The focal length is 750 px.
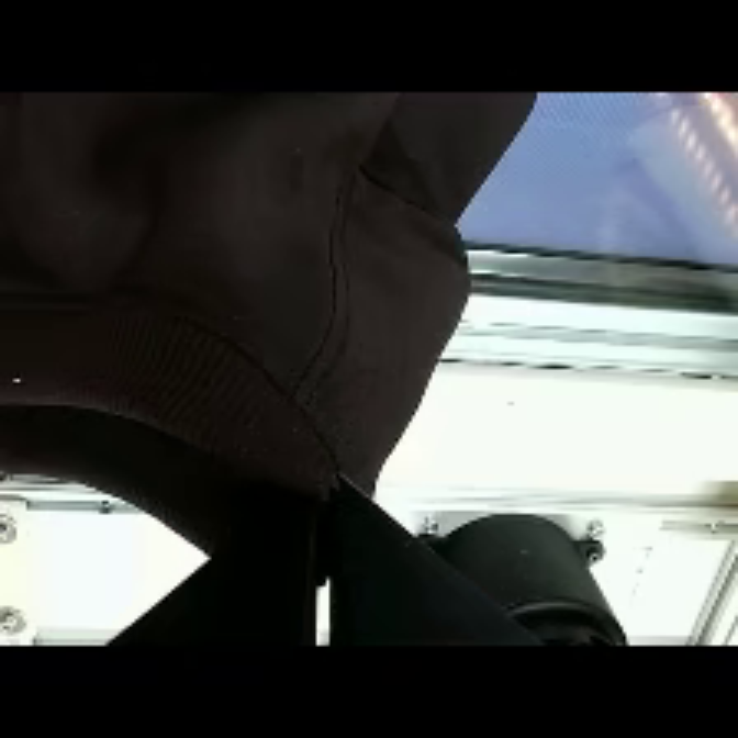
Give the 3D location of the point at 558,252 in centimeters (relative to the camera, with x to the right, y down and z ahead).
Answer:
(12.0, -8.0, 38.1)

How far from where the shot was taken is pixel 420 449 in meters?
0.432

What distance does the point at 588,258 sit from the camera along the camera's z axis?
0.384 metres

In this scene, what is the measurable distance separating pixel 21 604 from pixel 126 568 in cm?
6.9

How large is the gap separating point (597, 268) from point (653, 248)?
0.029 m

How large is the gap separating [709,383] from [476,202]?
0.177 m

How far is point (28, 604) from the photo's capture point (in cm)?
46.7

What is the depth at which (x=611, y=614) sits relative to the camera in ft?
1.297

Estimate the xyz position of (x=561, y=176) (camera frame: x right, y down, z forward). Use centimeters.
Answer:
(11.5, -11.2, 36.2)

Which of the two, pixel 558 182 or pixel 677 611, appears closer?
pixel 558 182

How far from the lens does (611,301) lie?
39.6cm

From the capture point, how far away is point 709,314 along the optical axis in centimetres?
40.3

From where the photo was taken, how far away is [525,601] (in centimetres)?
38.5

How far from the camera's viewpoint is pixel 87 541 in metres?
0.452

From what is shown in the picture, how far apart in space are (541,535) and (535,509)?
0.019 metres

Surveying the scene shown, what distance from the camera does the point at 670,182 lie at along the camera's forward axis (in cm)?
36.9

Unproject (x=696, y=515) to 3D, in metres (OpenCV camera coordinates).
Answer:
(0.234, 0.066, 0.470)

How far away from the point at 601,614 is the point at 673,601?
156 mm

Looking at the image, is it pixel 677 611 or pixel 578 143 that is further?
pixel 677 611

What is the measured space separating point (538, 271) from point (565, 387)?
7.1cm
